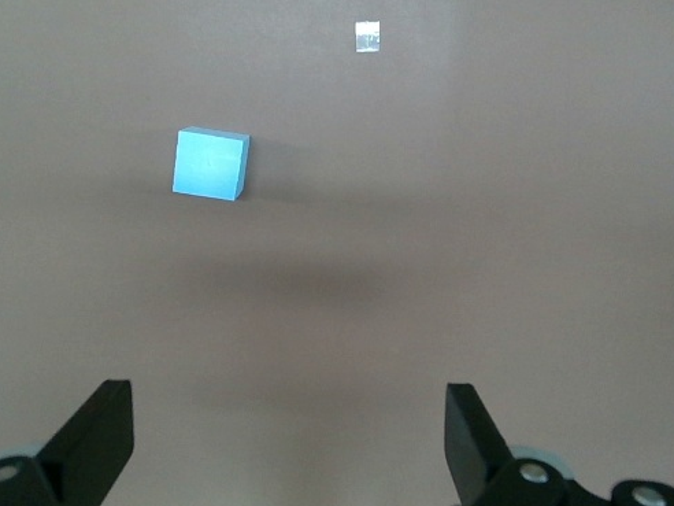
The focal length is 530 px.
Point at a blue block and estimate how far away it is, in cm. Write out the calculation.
Position in the image: (208, 155)
Edge pixels: (176, 158), (245, 168)
Span in pixels = √((245 − 176)² + (168 − 158)²) = 70 px
Actual span ≈ 6.7 cm
Depth = focal length × actual span ÷ span in pixels = 530 × 6.7 ÷ 70 = 50.7 cm
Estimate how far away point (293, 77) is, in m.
0.55
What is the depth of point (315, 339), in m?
0.61
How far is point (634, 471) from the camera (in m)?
0.66
